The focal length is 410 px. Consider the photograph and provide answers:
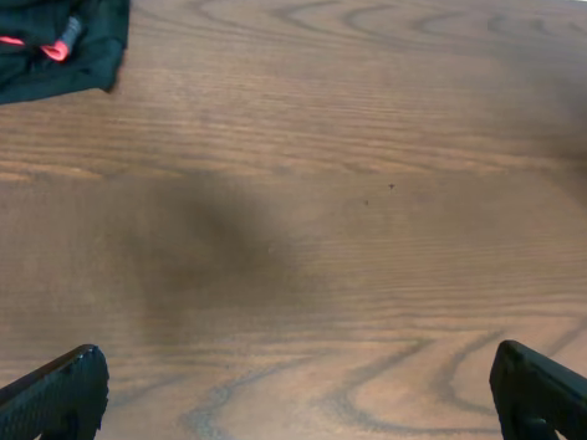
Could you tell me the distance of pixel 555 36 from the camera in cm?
63.4

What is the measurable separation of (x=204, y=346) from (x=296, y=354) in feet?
0.251

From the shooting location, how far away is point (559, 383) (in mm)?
69

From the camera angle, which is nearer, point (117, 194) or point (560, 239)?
point (117, 194)

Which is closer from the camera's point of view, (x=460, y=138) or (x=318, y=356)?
(x=318, y=356)

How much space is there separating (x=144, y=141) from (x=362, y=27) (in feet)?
1.104

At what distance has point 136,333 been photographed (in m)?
0.321

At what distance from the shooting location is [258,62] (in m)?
0.478

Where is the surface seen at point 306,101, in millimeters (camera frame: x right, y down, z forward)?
(15, -137, 466)

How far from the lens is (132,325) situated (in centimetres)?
32.3

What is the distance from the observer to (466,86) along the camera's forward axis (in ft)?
1.759

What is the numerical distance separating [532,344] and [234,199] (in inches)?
12.59

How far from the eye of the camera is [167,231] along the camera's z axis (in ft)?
1.193

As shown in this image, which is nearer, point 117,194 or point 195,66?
point 117,194

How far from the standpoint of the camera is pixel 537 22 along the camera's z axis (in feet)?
2.102

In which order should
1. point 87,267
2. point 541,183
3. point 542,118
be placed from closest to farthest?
point 87,267 < point 541,183 < point 542,118

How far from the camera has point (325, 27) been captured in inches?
20.93

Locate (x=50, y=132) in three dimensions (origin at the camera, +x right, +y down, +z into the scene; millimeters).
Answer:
(-233, -84, 383)

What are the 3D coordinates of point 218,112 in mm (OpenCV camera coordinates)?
(-81, -116, 435)

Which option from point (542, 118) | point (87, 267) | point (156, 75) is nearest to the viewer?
point (87, 267)

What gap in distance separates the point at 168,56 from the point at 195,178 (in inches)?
6.47

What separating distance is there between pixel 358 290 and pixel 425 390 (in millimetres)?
102

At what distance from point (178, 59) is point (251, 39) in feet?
0.317
